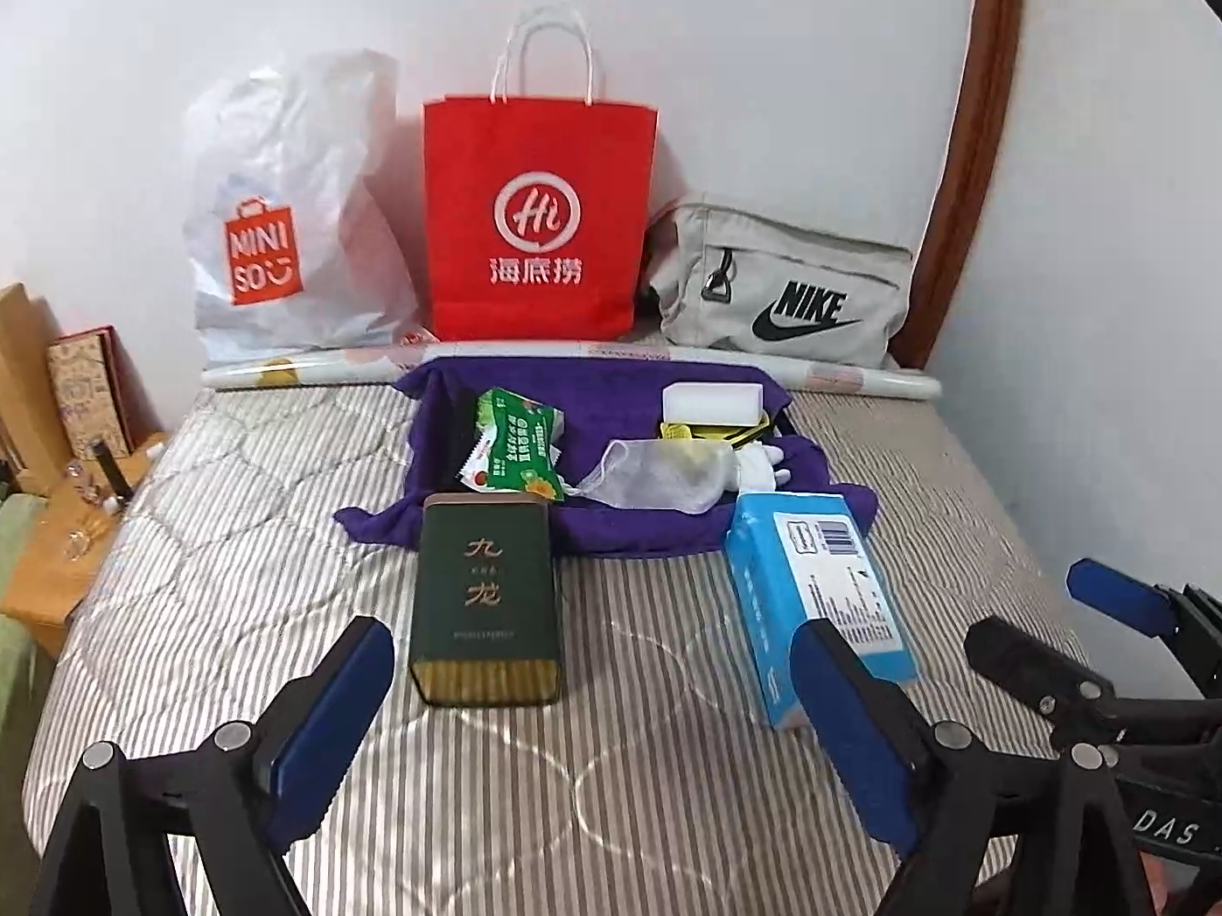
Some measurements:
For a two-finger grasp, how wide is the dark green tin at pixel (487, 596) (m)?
0.079 m

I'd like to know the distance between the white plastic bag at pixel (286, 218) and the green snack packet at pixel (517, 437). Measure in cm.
30.7 cm

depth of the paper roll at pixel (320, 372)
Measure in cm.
49.0 cm

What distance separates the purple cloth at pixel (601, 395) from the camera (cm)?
51.9 cm

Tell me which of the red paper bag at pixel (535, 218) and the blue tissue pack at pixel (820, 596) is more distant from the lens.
The red paper bag

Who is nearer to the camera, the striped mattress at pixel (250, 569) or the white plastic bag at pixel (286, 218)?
The striped mattress

